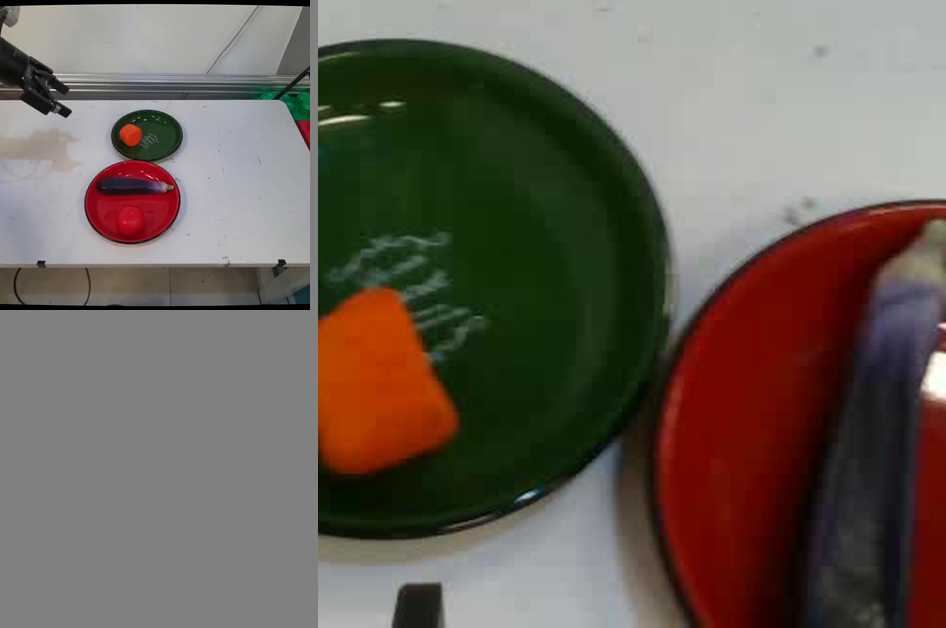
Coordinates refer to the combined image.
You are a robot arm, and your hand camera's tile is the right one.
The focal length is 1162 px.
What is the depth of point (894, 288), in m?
0.457
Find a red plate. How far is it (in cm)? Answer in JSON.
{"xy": [715, 434], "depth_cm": 46.1}
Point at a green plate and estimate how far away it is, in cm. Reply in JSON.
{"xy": [504, 164], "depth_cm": 51.4}
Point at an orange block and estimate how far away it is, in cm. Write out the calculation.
Location: (371, 384)
Edges: (330, 314), (401, 461)
Size in the image = sqrt((401 - 330)^2 + (461 - 314)^2) = 163 px
Physical size ≈ 6.1 cm
Distance from the camera = focal length * physical size / size in the image = 1162 * 6.1 / 163 = 43.5 cm
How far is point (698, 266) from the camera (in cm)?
50.6
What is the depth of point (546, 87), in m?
0.509
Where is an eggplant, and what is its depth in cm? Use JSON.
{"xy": [869, 509], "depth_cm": 42.5}
